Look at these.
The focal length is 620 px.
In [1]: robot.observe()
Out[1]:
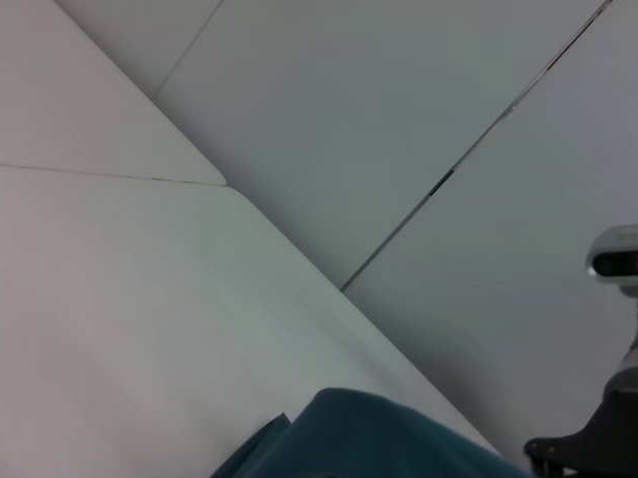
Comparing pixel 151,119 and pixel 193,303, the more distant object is pixel 151,119.
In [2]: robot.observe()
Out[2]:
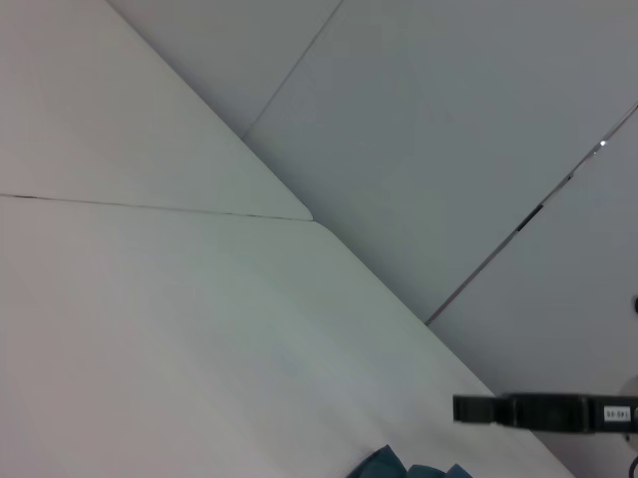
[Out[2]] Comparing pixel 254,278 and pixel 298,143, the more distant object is pixel 298,143.
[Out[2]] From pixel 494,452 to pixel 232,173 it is 43.1 cm.
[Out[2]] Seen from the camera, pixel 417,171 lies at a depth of 84.2 cm.
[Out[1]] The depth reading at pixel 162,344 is 43.5 cm.
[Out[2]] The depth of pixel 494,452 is 62.6 cm.
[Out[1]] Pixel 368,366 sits 66.8 cm from the camera.
